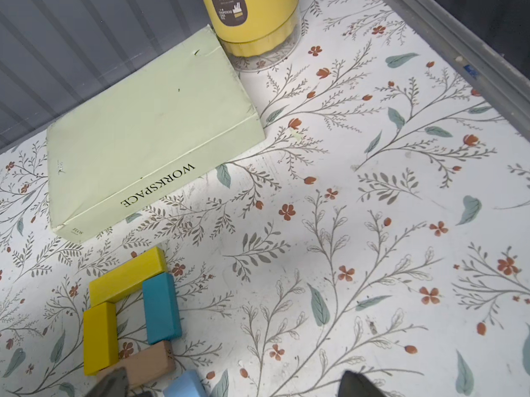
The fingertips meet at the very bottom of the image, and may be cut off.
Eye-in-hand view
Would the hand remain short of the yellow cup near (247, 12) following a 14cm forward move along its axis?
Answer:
Yes
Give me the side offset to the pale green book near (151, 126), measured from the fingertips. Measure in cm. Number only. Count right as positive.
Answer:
-10.8
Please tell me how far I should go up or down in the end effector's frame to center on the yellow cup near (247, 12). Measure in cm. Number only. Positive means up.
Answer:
14.6
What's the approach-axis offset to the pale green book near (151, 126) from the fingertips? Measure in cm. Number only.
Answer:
30.0
